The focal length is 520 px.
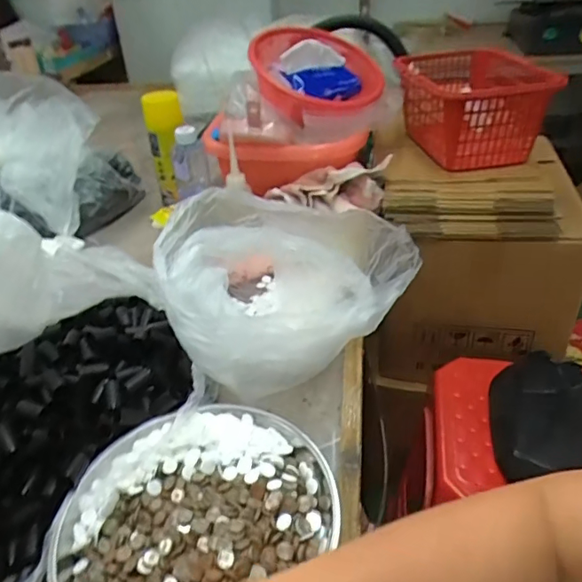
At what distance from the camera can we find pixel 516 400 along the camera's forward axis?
2.393 feet

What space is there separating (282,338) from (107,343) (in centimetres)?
18.7

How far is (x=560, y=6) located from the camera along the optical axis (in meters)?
1.333

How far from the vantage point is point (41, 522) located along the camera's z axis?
0.460 meters

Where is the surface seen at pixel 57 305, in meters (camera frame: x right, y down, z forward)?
(-0.219, 0.014, 0.488)

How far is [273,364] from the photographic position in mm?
531

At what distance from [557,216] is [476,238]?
114mm

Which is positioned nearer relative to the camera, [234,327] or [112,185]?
[234,327]

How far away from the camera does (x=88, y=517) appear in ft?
1.468

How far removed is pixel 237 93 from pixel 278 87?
68 mm

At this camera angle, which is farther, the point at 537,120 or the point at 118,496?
the point at 537,120

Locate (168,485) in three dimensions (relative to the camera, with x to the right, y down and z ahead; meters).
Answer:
(-0.110, 0.174, 0.471)

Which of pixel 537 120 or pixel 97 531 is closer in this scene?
pixel 97 531

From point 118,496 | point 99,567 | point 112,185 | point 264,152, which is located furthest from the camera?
point 112,185

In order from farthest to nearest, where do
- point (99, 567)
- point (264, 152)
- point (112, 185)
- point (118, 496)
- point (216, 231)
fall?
point (112, 185)
point (264, 152)
point (216, 231)
point (118, 496)
point (99, 567)

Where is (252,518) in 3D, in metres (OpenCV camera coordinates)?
(-0.031, 0.183, 0.424)

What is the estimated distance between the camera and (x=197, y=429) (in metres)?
0.496

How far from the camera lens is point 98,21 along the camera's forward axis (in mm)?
2100

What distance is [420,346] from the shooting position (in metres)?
0.938

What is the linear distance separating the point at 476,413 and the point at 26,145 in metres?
0.841

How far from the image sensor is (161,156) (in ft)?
2.984

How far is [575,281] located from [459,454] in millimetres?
339

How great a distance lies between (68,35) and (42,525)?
218.3 centimetres
